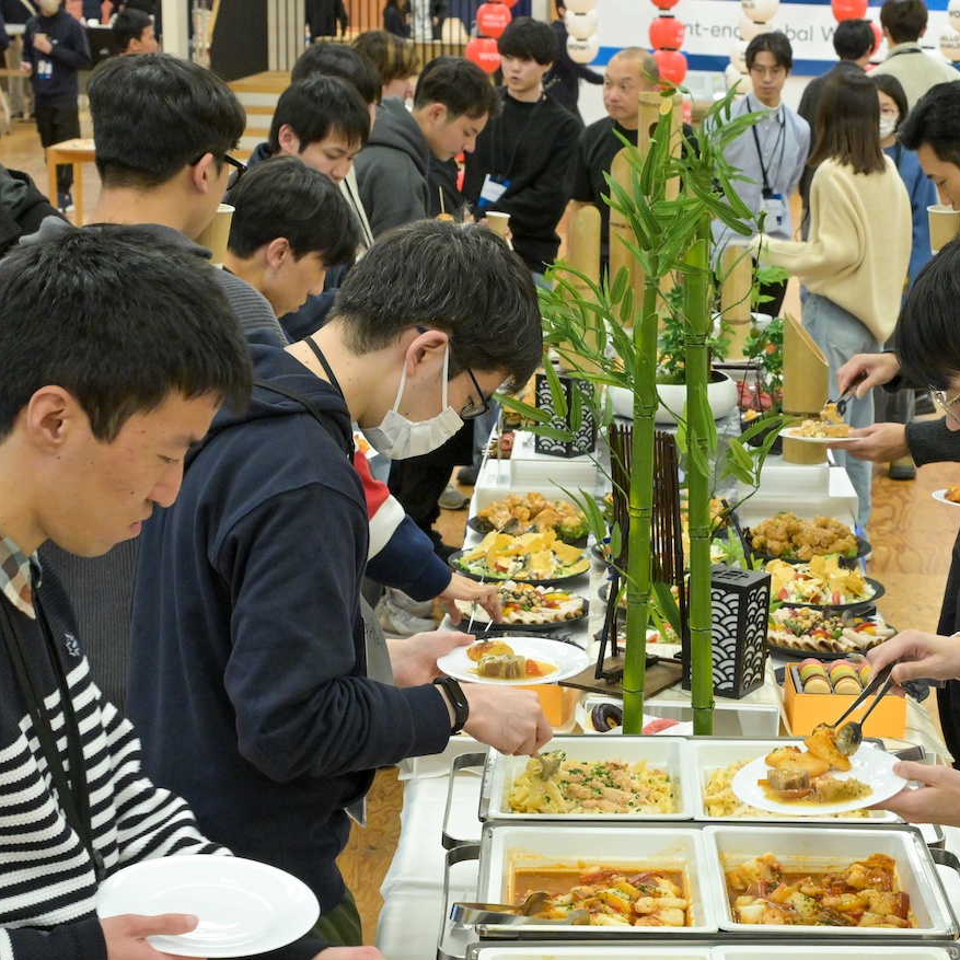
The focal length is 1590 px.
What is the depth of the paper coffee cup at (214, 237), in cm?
339.8
